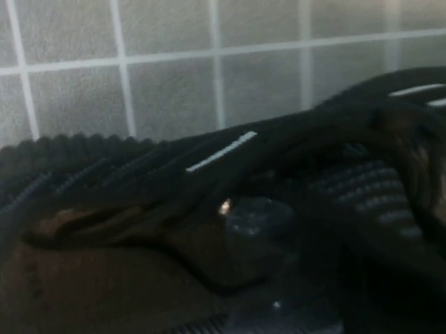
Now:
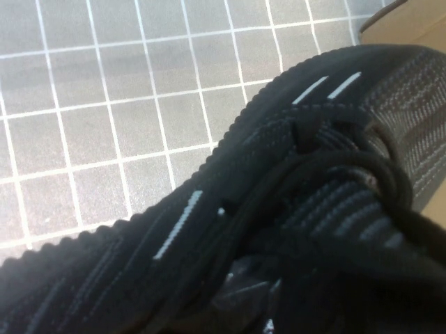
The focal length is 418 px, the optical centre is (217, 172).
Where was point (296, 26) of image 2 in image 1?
out of view
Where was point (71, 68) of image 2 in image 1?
out of view
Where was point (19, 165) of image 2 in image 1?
out of view
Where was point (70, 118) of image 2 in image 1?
out of view
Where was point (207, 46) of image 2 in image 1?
out of view
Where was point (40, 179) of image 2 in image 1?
out of view
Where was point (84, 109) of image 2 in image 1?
out of view
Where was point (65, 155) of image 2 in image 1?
out of view
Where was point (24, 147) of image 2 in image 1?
out of view
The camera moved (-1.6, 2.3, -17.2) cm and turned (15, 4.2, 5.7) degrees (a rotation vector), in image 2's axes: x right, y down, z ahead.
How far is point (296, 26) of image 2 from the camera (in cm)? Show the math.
Same point in image 1: out of view, so can't triangulate
Depth ≈ 39.4 cm
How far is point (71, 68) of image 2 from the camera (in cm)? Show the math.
Same point in image 1: out of view, so can't triangulate
Depth ≈ 34.4 cm
